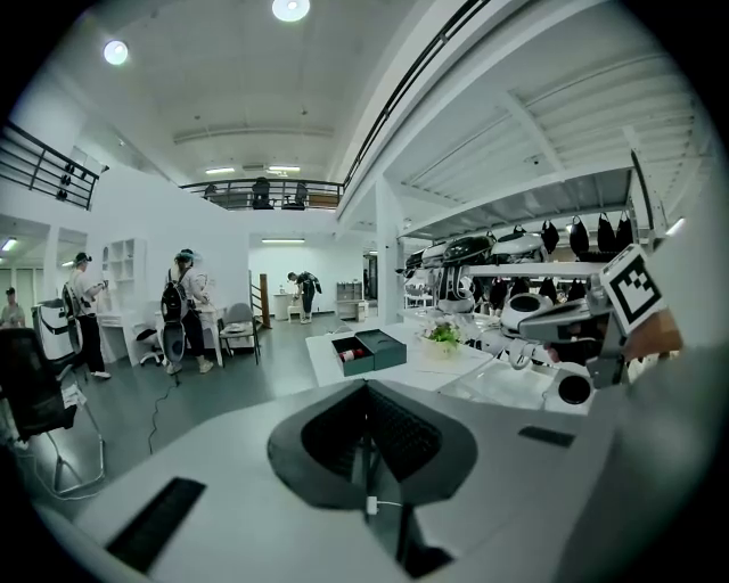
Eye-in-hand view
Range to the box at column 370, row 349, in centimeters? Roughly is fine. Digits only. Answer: 65
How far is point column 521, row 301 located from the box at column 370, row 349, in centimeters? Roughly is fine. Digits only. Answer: 96
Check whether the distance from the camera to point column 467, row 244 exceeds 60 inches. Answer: no
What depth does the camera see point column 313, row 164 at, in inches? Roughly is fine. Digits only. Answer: 238
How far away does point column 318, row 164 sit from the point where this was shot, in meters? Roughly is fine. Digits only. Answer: 6.08
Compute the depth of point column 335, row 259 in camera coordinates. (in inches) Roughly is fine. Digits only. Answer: 209
